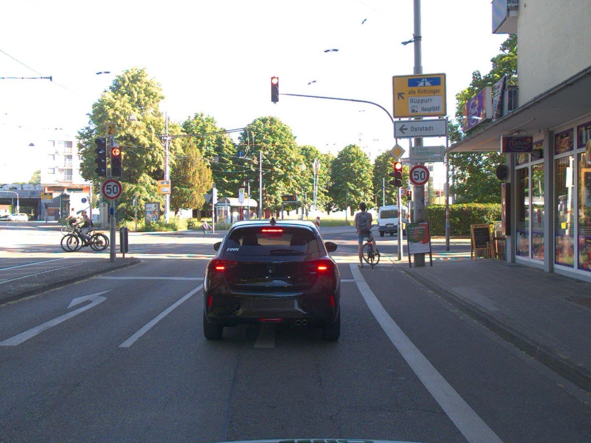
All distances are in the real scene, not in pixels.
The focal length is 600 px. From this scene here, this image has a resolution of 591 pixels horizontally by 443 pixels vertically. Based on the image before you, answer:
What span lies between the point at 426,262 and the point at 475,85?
7.35 meters

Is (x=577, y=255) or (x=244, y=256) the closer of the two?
(x=244, y=256)

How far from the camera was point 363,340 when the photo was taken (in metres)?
7.43

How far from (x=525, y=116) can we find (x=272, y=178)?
63519mm

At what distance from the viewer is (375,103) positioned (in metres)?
20.6

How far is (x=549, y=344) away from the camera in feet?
21.9

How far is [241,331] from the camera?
7233mm

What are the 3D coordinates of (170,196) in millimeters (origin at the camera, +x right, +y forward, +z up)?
(-13436, 64263, 2567)

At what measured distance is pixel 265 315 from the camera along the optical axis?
6.82 m

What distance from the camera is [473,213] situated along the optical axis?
36.6 m

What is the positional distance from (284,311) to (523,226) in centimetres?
1189

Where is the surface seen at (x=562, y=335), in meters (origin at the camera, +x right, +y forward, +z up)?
(3.19, 7.12, -1.30)

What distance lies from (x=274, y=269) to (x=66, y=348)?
249cm

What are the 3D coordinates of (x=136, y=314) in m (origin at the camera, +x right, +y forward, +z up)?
(-2.44, 9.17, -1.36)

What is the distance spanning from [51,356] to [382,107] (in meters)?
16.1

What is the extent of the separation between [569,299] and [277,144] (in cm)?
6664

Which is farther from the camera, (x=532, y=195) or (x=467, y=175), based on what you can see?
(x=467, y=175)

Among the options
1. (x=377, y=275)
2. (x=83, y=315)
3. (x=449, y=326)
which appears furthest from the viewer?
(x=377, y=275)

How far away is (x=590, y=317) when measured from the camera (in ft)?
26.3

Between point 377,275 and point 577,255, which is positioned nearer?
point 577,255

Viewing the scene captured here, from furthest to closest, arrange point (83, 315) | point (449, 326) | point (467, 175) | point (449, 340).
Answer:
point (467, 175) > point (83, 315) > point (449, 326) > point (449, 340)

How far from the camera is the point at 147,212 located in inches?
2205

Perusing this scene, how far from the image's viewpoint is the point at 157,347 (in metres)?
6.91
